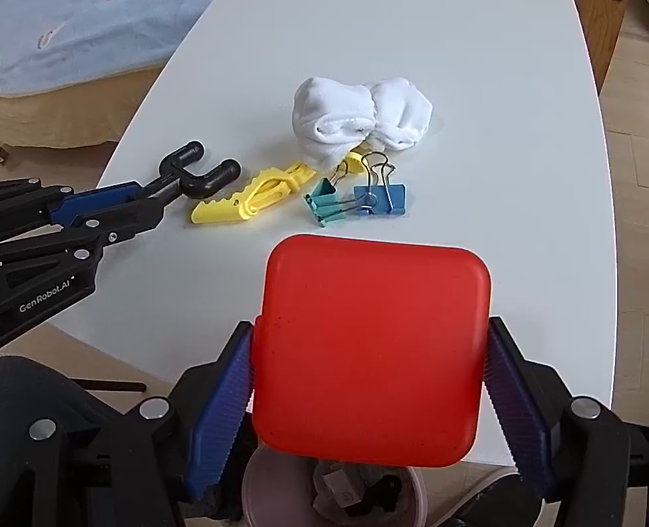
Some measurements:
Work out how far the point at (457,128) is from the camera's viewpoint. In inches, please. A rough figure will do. 8 in
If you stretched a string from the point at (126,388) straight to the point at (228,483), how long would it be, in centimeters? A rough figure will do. 35 cm
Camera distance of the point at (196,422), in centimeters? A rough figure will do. 8 cm
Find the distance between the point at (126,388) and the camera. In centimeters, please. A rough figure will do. 72 cm
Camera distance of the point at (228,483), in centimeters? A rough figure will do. 50 cm
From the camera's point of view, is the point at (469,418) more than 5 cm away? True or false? True
